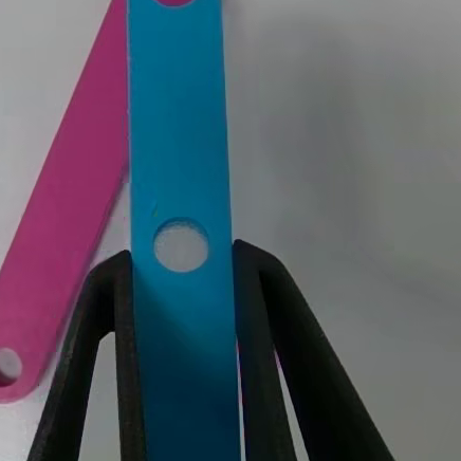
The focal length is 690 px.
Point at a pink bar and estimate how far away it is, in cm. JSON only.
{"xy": [71, 208], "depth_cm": 15.8}
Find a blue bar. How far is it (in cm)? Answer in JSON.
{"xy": [180, 125], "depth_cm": 12.5}
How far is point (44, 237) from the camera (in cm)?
15.8
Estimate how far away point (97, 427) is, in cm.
16.2
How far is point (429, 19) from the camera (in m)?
0.161
